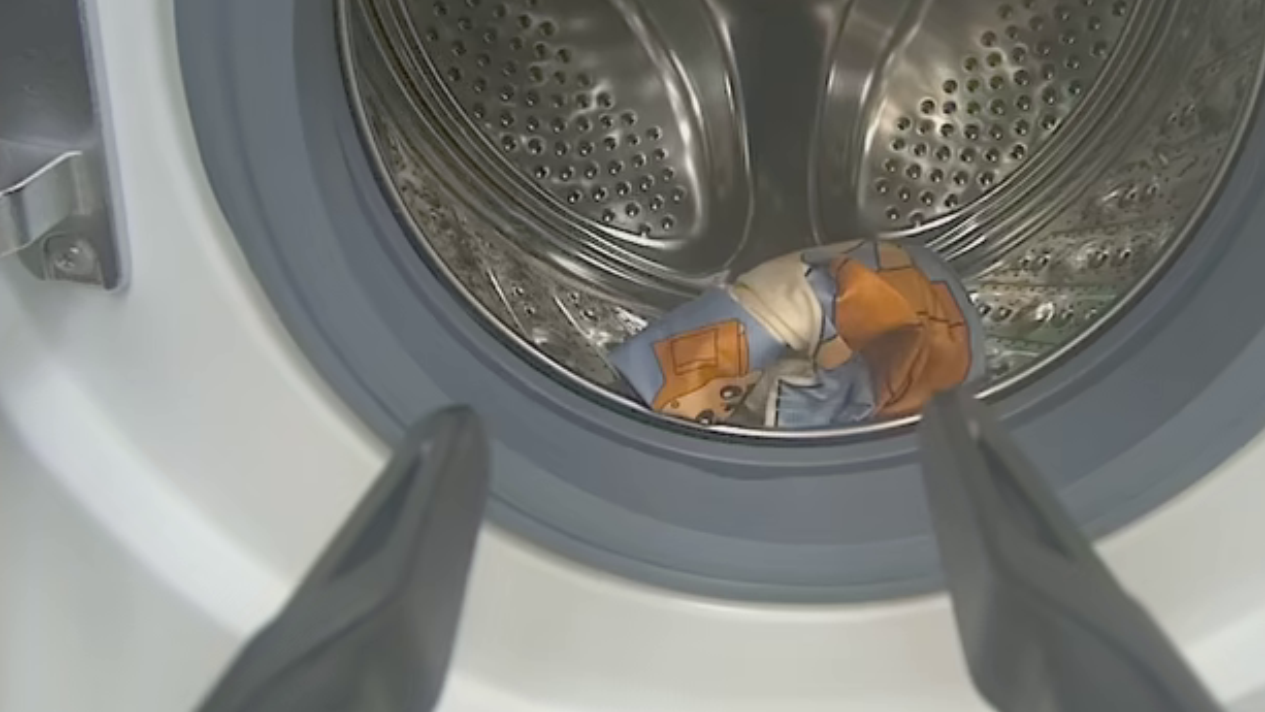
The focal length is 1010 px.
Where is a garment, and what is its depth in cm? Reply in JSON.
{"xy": [809, 347], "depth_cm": 39.2}
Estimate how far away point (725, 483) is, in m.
0.332
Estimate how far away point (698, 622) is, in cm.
35.8
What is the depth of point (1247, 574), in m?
0.344
